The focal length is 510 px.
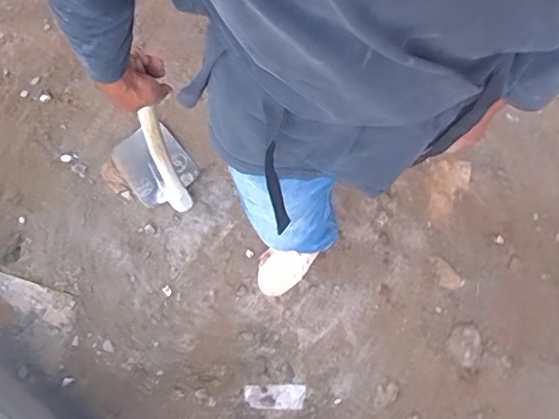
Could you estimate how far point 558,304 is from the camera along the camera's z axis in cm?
136.7

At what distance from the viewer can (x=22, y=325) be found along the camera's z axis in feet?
3.915

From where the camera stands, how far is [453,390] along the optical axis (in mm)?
1310

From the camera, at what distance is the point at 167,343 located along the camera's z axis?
124.6cm

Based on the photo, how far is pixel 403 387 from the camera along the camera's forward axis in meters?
1.299

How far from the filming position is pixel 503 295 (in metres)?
1.365

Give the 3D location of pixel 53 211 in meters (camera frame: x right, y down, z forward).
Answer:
(-0.567, 0.005, 1.263)

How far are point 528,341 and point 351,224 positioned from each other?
555 millimetres

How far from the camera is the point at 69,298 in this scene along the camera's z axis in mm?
1219

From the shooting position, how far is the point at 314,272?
52.45 inches

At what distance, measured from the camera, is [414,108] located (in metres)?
0.375

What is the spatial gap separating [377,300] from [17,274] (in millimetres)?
906

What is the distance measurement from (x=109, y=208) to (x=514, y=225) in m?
1.093

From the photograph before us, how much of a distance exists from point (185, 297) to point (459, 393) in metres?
0.743

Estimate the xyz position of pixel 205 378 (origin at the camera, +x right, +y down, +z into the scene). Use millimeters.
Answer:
(-182, 415, 1248)

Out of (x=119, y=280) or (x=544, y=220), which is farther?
(x=544, y=220)

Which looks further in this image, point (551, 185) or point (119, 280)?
point (551, 185)

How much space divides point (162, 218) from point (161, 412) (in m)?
0.469

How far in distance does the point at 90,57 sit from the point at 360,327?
1.009 m

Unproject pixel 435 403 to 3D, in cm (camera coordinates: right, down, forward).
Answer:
(39.6, 49.3, 130.2)
